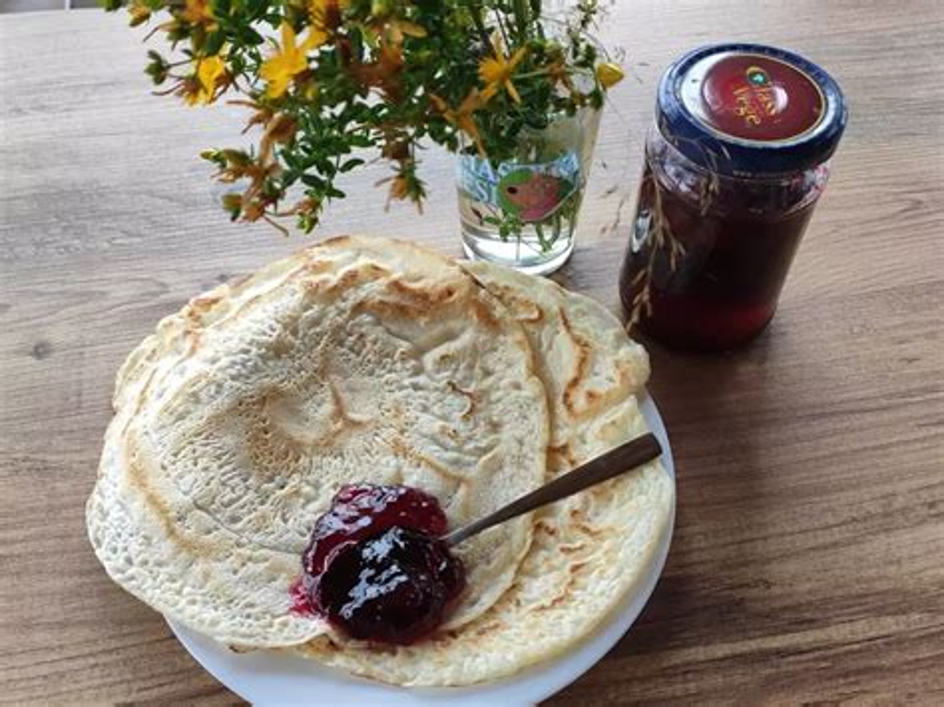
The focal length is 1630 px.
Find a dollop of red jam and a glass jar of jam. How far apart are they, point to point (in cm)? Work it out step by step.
Dollop of red jam: at (381, 564), depth ≈ 59.6 cm
Glass jar of jam: at (727, 192), depth ≈ 63.0 cm
Difference in the image plane ≈ 19.2 cm
Depth difference = 63.0 - 59.6 = 3.4 cm
Total distance = √(difference in the image plane² + depth difference²) = √(19.2² + 3.4²) = 19.5 cm
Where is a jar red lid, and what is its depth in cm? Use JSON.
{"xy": [751, 110], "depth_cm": 61.9}
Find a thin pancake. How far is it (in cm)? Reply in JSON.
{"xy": [311, 433], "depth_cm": 64.0}
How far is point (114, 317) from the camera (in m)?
0.728
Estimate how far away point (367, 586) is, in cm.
59.1
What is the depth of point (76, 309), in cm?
73.1
